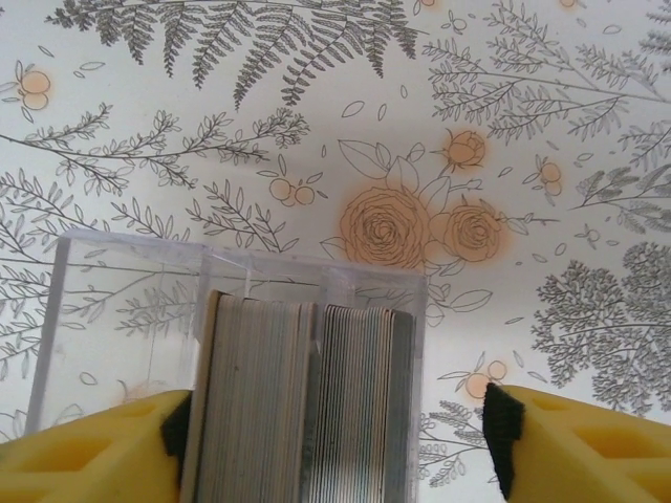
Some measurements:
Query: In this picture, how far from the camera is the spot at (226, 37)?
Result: Roughly 7.0 inches.
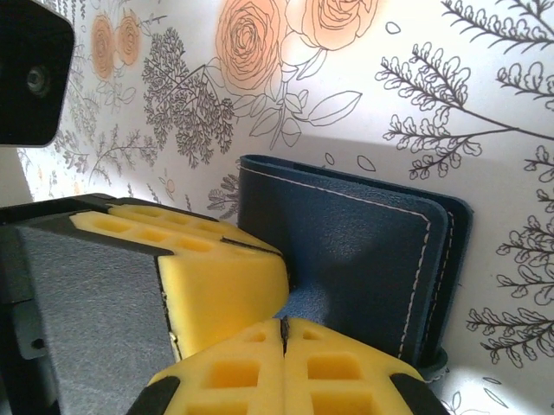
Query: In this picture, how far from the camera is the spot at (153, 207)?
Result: Roughly 5.0 inches.
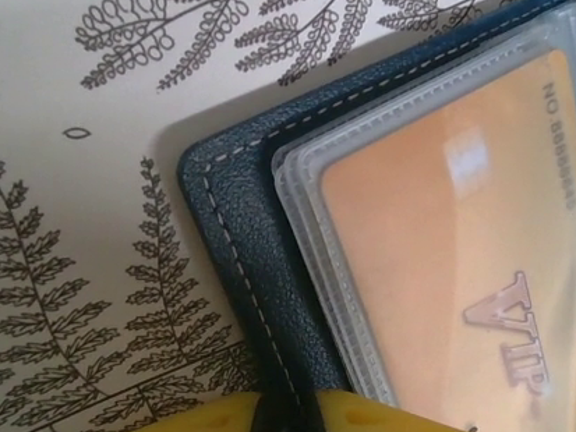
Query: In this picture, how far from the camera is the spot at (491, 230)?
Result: Roughly 3.8 inches.
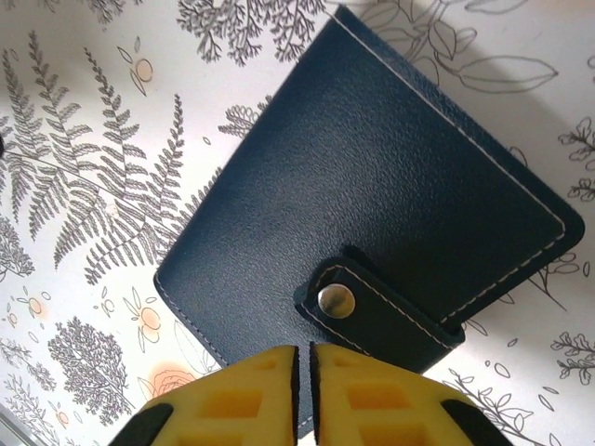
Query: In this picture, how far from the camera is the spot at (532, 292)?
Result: Roughly 3.8 inches.
